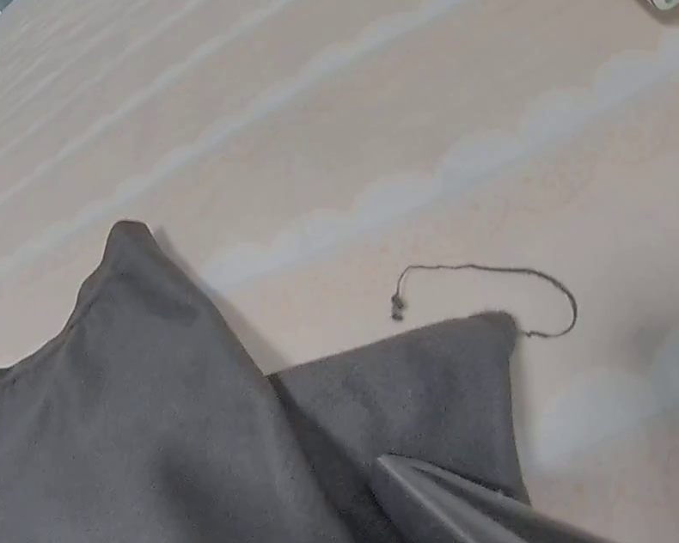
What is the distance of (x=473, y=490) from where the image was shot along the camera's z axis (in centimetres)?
8.4

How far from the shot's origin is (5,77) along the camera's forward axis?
0.437 meters

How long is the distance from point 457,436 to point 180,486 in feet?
0.230

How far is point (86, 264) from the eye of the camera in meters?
0.187

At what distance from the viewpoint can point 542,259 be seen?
0.399 feet

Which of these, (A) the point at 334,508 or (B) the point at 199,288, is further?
(B) the point at 199,288

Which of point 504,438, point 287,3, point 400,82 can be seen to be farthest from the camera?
point 287,3

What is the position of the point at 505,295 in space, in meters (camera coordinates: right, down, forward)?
(0.043, 0.006, 0.121)

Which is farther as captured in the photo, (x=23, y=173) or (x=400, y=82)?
(x=23, y=173)

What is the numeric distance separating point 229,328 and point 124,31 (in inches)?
11.92

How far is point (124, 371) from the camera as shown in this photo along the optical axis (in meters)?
0.134

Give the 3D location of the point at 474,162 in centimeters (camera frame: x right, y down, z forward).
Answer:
(4.2, -3.2, 14.0)

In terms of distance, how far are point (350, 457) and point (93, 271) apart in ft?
0.442

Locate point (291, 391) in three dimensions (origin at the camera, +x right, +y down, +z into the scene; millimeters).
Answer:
(-12, 32, 119)

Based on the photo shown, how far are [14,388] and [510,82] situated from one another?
221 mm

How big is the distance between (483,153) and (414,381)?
7.2 cm

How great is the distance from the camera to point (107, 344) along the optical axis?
144 mm

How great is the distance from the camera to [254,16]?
0.744 feet

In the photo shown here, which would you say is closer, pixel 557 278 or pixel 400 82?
pixel 557 278

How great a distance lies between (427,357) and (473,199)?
0.049 m

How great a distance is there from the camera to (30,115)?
1.047ft

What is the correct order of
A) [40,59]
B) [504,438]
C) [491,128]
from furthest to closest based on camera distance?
1. [40,59]
2. [491,128]
3. [504,438]

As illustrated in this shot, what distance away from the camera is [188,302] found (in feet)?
0.468
